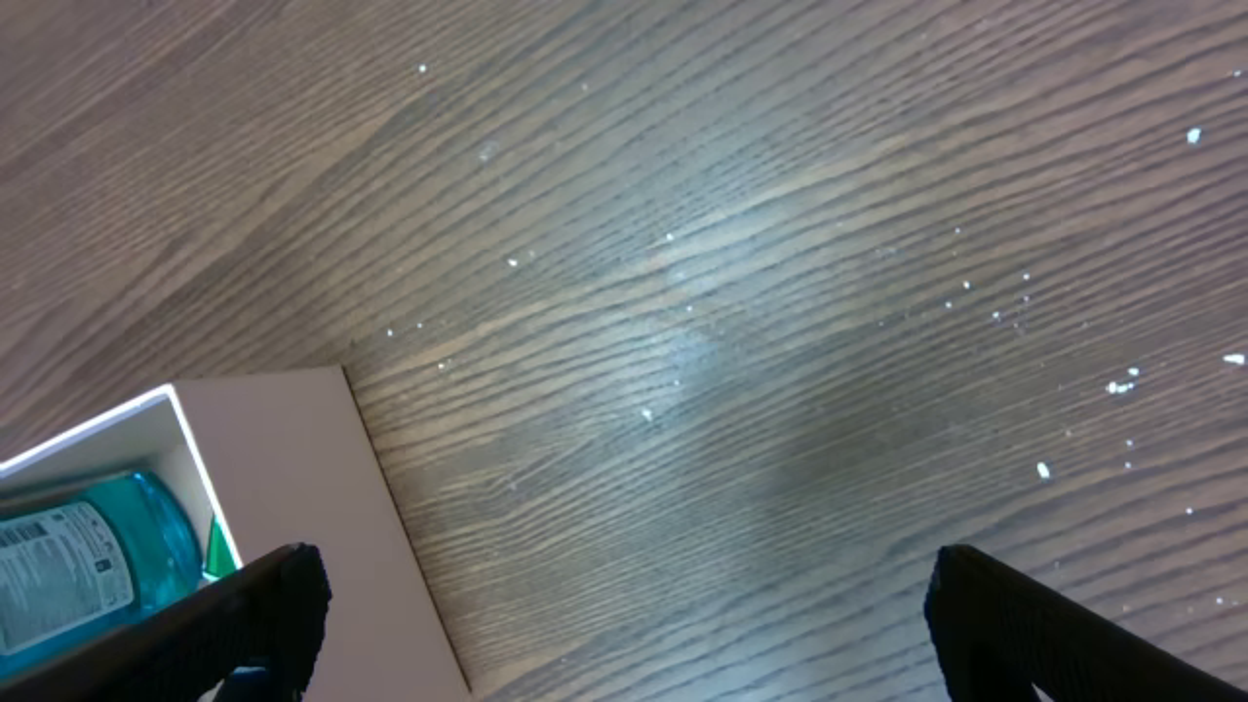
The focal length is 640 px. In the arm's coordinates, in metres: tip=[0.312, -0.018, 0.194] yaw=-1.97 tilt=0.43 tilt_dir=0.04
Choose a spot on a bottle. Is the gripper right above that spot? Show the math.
Bottle: pixel (102, 562)
Where the gripper would land: (704, 404)
Offset right in the picture ≈ -0.289 m
Offset up in the picture ≈ -0.081 m
Picture right, in the arm's axes = (cos(yaw), sin(yaw)) = (cos(-1.97), sin(-1.97)) = (-0.389, -0.921)
Picture up, in the arm's axes = (-sin(yaw), cos(yaw)) = (0.921, -0.389)
Move = offset right * picture right + offset up * picture up = -0.289 * (-0.389, -0.921) + (-0.081) * (0.921, -0.389) = (0.038, 0.298) m
Target = tip + move = (0.312, -0.018) + (0.038, 0.298) = (0.350, 0.280) m
Length of the move = sqrt(0.038^2 + 0.298^2) = 0.300 m
Lined up (within 0.02 m)? 0.300 >= 0.02, so no
